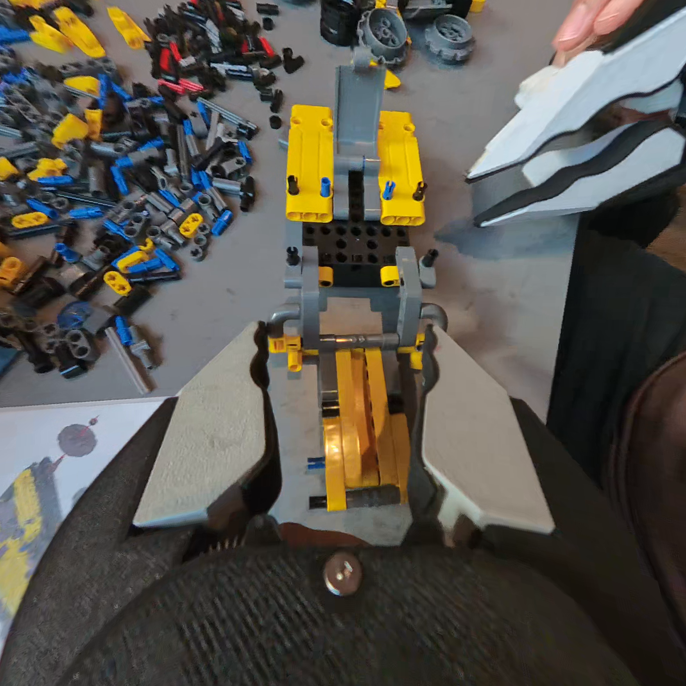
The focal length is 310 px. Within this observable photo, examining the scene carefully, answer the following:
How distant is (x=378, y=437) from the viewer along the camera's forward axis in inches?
5.61

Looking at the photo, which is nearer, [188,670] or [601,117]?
[188,670]

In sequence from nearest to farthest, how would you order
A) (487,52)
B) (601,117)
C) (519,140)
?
(519,140) < (601,117) < (487,52)

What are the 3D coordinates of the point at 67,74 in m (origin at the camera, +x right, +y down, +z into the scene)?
(-0.169, -0.164, 0.202)

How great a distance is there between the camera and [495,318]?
0.191 m

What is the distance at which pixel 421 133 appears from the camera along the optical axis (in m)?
0.231

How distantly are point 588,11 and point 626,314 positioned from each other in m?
0.255

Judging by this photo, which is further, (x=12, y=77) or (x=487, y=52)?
(x=487, y=52)

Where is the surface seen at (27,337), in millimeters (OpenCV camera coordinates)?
(-151, -2, 154)

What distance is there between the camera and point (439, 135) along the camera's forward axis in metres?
0.232

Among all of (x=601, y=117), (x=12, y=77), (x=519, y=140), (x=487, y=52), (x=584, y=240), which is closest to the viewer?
(x=519, y=140)

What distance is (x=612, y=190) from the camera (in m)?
0.171

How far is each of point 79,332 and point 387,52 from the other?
0.269m

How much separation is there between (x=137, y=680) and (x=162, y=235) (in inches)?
7.31

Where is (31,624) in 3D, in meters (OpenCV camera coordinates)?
(-0.047, 0.043, 0.047)

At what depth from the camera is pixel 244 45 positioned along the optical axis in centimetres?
23.1

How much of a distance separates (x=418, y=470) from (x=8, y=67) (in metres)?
0.318

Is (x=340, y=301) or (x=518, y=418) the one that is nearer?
(x=518, y=418)

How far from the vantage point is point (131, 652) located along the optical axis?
1.61 inches

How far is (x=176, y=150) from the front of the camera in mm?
197

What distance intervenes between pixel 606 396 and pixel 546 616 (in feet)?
1.091

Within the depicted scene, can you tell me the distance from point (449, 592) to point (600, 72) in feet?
0.661

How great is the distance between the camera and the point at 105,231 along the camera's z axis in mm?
178
